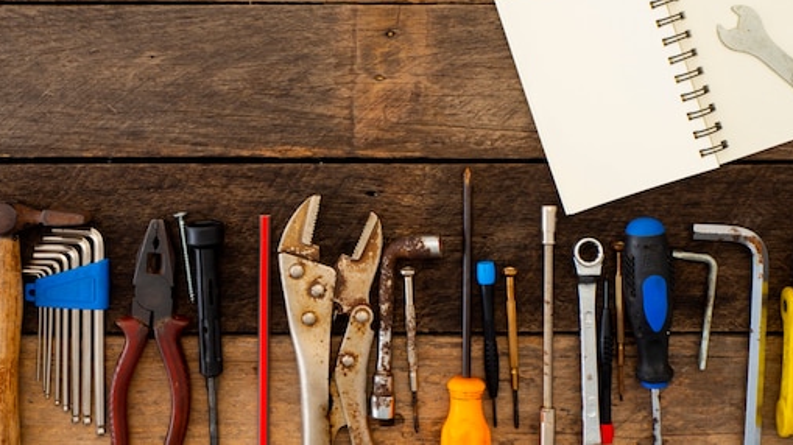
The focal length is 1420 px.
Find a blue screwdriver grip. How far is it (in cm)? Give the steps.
Pixel: (648, 297)
Edge pixels: (644, 217), (655, 388)
Apparent span = √((655 - 644)² + (388 - 217)²) = 171 px
Physical span ≈ 11.2 cm
Depth = focal length · physical span / apparent span = 1420 · 11.2 / 171 = 93.0 cm
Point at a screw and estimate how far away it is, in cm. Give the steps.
Pixel: (186, 255)
Edge pixels: (179, 212), (192, 302)
Apparent span = √((192 - 179)² + (302 - 212)²) = 91 px
Physical span ≈ 6.0 cm
Depth = focal length · physical span / apparent span = 1420 · 6.0 / 91 = 93.6 cm
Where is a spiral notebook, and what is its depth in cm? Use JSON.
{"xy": [670, 56], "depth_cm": 94.9}
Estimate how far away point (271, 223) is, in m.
0.95
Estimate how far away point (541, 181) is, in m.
0.95
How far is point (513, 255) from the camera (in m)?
0.95
